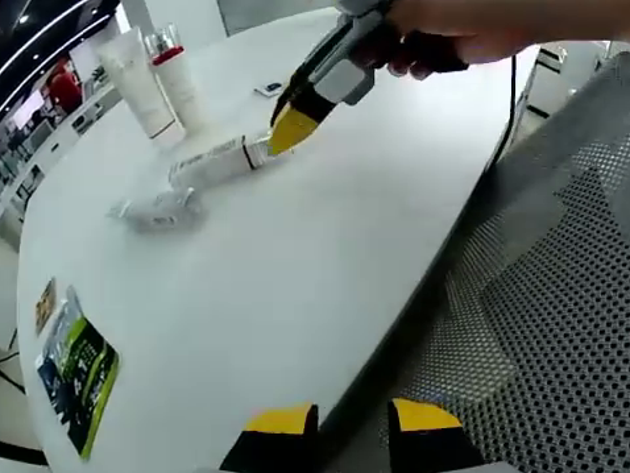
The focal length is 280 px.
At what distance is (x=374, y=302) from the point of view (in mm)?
156

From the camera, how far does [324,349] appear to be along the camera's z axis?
0.145 metres

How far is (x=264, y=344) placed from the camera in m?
0.153

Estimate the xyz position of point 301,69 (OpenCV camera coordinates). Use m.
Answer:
(-0.016, -0.146, 0.211)

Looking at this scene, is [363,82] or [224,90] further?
[224,90]

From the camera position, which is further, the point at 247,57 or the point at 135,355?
the point at 247,57

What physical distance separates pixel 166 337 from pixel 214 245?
7.8 cm

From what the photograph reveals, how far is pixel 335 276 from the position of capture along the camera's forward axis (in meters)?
0.171

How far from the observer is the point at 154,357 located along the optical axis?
0.160 metres

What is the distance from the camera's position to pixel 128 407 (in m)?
0.139

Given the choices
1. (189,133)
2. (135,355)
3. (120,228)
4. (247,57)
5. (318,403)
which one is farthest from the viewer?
(247,57)

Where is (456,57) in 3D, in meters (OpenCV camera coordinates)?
(0.104, -0.148, 0.167)

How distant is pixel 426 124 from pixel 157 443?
0.360 m

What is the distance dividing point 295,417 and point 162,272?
170 mm

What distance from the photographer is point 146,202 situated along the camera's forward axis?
222mm

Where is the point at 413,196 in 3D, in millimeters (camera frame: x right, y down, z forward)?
(73, -31, 200)

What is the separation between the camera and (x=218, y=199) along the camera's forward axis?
239mm

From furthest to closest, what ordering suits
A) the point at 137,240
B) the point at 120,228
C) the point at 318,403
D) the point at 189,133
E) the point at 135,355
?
the point at 189,133 > the point at 120,228 > the point at 137,240 > the point at 135,355 > the point at 318,403

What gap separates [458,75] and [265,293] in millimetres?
427

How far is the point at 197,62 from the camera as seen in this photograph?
28.02 inches

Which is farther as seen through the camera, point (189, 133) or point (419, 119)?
point (189, 133)

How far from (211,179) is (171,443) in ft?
0.723

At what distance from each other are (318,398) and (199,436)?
8.0cm
